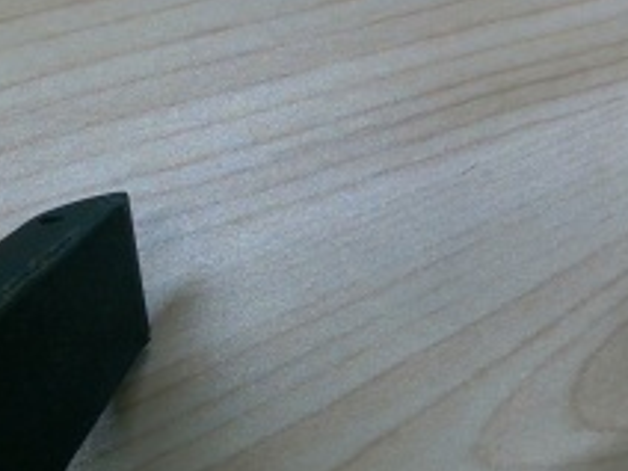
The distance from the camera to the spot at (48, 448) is 74 millimeters.
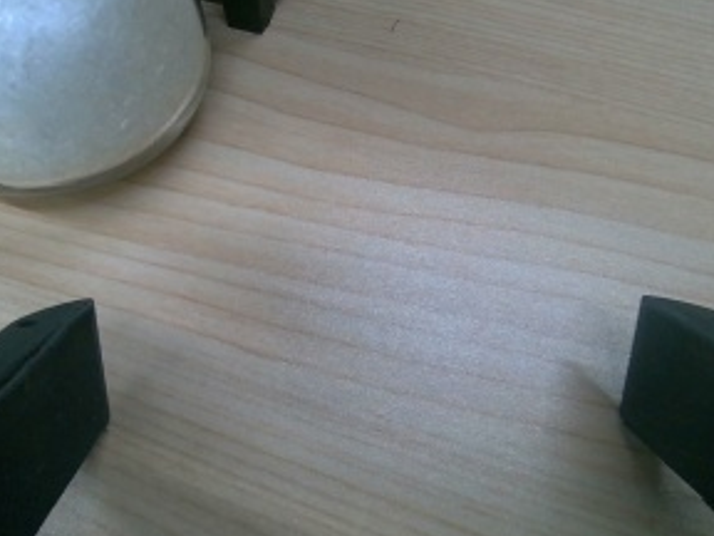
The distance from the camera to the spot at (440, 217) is 138 millimeters.
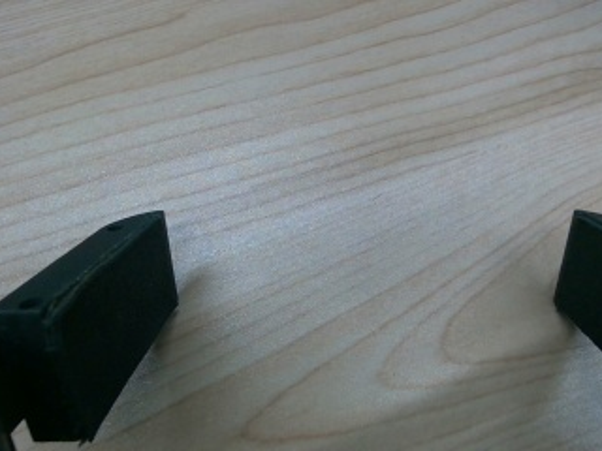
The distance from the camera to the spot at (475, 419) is 93 millimeters.
